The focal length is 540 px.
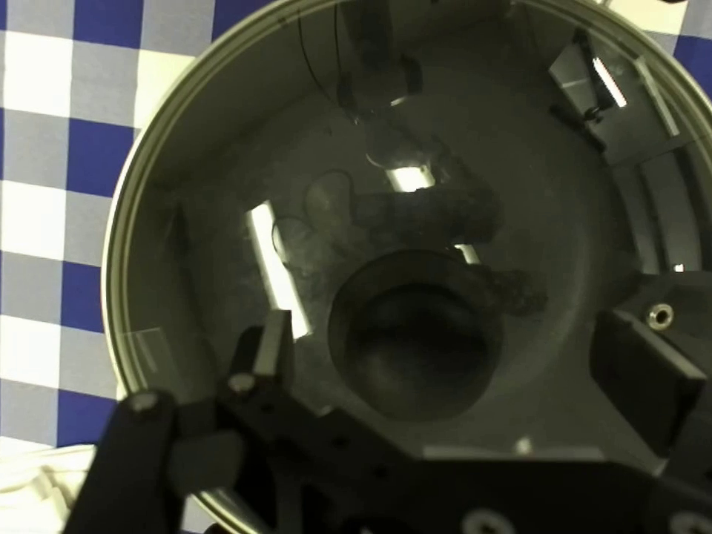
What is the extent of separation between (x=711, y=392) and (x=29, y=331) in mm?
368

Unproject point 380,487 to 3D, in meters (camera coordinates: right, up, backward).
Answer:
(0.004, -0.033, -0.082)

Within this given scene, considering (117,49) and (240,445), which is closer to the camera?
(240,445)

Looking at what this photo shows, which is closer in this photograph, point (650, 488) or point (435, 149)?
point (650, 488)

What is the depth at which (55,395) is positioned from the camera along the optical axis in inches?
13.96

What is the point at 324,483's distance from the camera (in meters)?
0.086

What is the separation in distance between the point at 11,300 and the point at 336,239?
222 mm

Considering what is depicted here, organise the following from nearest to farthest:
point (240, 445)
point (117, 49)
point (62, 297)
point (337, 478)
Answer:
point (337, 478) < point (240, 445) < point (117, 49) < point (62, 297)

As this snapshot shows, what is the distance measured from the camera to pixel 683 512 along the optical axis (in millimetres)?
76

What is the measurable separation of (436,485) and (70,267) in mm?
320

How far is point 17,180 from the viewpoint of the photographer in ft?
1.070

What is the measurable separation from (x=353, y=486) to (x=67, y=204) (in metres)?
0.310

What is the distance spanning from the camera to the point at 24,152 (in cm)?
32.2

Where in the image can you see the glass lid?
[538, 200]

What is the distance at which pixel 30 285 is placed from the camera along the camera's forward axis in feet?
1.115

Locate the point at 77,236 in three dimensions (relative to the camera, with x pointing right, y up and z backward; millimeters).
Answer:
(-172, 19, -331)

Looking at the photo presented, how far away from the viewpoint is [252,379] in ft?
0.376

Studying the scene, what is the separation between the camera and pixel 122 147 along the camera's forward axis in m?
0.316
